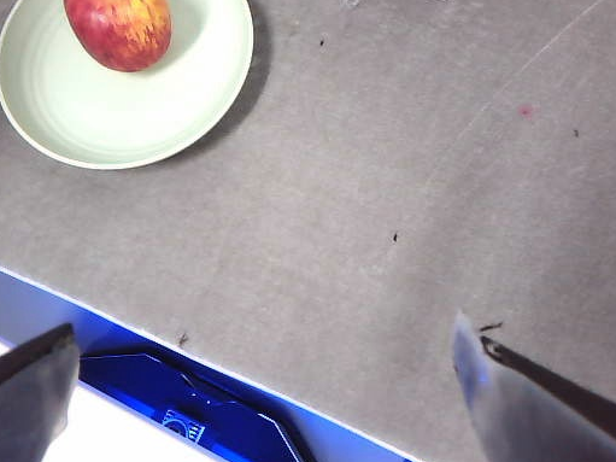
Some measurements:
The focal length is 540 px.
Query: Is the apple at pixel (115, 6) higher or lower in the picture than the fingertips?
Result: higher
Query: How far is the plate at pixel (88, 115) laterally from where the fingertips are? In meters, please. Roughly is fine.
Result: 0.14 m left
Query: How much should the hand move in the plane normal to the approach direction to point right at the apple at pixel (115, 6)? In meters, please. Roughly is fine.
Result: 0.10 m left and 0.08 m up
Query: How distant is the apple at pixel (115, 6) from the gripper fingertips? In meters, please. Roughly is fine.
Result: 0.31 m
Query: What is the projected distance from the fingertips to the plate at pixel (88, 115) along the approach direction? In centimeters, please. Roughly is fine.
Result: 31 cm
